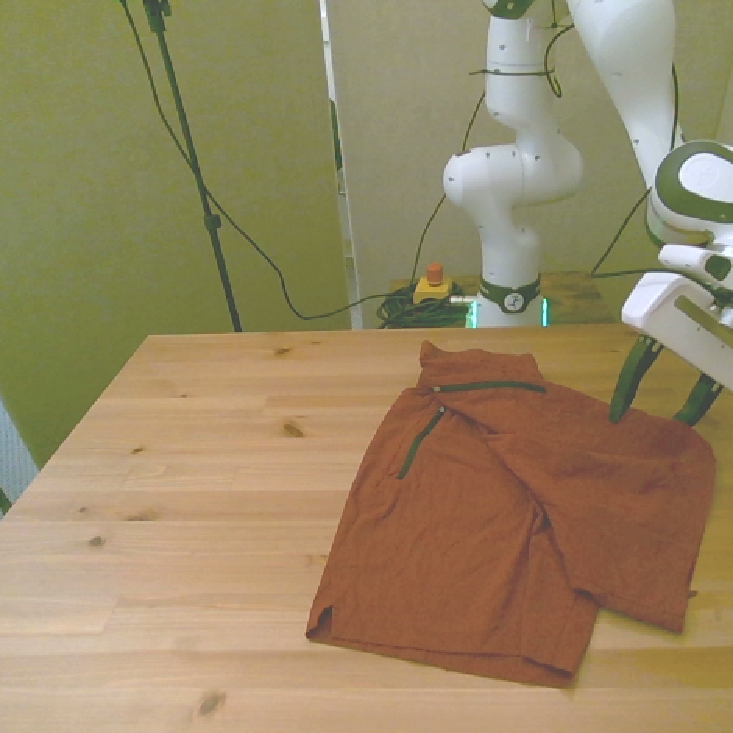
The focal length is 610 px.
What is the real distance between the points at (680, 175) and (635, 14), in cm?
19.6
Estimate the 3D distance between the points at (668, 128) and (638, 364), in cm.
33.0
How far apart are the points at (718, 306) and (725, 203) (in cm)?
10.7
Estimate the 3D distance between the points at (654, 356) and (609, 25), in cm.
38.3
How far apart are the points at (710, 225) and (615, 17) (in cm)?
26.1
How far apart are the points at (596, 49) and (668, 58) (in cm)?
9.0
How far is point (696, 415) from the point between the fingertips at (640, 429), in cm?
6.9
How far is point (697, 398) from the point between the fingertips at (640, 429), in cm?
7.6
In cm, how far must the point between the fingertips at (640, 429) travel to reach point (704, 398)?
8.2
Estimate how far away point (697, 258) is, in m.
0.620
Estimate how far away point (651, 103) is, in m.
0.770
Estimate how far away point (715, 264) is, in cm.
62.6
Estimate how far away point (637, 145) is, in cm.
79.1
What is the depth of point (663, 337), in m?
0.652
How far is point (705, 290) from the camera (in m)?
0.638
